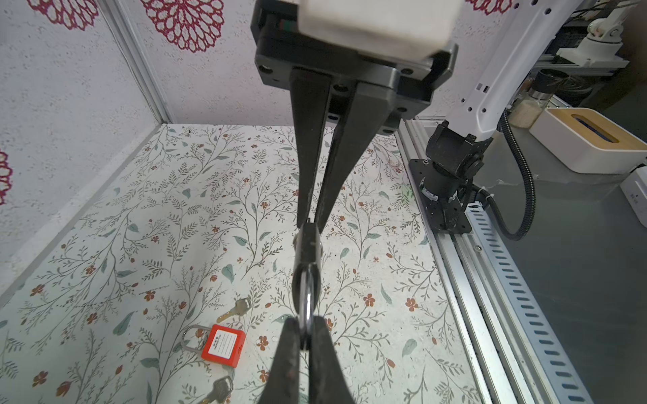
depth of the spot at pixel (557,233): 16.6 in
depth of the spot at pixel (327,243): 16.5 in
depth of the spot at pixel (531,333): 12.5 in
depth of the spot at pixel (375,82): 4.1 in
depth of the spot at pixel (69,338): 12.9 in
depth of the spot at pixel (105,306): 14.0 in
